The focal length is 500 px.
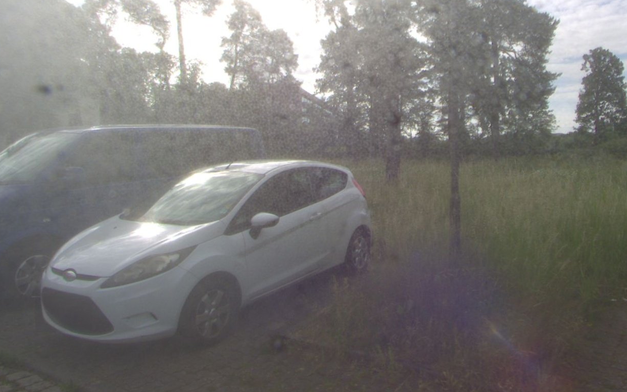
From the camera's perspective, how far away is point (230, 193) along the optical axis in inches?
253

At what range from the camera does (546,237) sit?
168 inches

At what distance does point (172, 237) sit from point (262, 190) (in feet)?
3.40

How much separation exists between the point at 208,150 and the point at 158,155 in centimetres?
94

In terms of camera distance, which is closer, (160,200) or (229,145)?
(160,200)

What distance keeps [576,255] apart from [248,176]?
12.1 ft

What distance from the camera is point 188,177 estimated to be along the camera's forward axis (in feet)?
19.1

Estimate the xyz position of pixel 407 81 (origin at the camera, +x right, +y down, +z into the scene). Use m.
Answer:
(11.73, -13.77, 61.24)

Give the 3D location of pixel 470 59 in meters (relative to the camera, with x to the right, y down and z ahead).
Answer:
(15.97, -13.33, 49.23)

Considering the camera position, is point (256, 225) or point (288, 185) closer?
point (256, 225)

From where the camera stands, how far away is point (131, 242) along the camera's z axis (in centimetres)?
433

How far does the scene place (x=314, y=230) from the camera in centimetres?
548

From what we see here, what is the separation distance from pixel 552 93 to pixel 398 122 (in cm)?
3369

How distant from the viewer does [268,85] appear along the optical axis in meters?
62.4

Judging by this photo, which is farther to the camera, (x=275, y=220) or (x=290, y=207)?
(x=290, y=207)

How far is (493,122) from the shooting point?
44995mm

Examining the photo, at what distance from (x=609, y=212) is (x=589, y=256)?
1591mm

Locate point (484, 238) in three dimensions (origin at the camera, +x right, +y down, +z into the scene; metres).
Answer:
(1.61, 0.38, 4.62)

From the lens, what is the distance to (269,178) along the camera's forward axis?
515 cm

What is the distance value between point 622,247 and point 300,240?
382 cm

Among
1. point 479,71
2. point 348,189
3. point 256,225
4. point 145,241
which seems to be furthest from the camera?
point 479,71

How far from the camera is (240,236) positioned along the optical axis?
4.62 meters

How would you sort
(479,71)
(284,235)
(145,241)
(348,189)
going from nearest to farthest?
(145,241)
(284,235)
(348,189)
(479,71)
